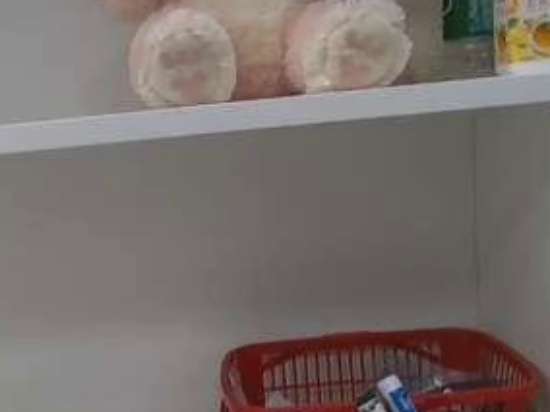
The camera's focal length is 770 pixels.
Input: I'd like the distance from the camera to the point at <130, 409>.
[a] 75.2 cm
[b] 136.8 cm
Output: a
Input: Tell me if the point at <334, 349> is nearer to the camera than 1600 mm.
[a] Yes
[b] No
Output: a
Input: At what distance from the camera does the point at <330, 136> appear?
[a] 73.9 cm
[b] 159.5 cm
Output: a
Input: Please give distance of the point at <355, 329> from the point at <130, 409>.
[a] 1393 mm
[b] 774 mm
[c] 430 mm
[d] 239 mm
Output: d
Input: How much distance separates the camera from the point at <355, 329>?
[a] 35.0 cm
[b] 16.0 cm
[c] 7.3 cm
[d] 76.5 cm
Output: d
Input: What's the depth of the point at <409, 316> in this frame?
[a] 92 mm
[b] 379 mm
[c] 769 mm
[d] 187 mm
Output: c
